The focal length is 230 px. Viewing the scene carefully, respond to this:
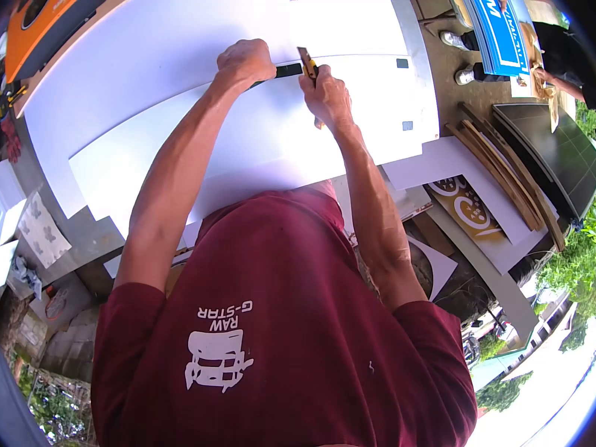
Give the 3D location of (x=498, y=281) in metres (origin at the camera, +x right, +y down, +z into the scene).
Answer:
(0.921, 0.250, 0.711)

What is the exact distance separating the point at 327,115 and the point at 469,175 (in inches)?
49.37

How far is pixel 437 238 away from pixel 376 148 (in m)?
0.792

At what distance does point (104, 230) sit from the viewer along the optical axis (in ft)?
1.602

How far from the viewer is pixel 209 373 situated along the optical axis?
15.3 centimetres

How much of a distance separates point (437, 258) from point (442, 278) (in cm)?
10.8

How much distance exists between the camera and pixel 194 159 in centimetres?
24.5

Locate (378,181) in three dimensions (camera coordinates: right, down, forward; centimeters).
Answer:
(12.3, -6.4, 33.1)

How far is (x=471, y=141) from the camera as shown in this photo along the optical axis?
1.121 meters

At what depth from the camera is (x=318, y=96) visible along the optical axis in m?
0.319

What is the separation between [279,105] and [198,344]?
0.433 meters

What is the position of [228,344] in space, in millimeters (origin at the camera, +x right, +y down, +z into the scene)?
(-61, 108, 176)

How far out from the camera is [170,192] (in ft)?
0.746

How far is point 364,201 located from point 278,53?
331 millimetres

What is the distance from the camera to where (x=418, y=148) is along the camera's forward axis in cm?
50.6

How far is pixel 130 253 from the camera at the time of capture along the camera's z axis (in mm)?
189

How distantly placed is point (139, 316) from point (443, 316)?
0.349 metres

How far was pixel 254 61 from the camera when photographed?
25.2cm
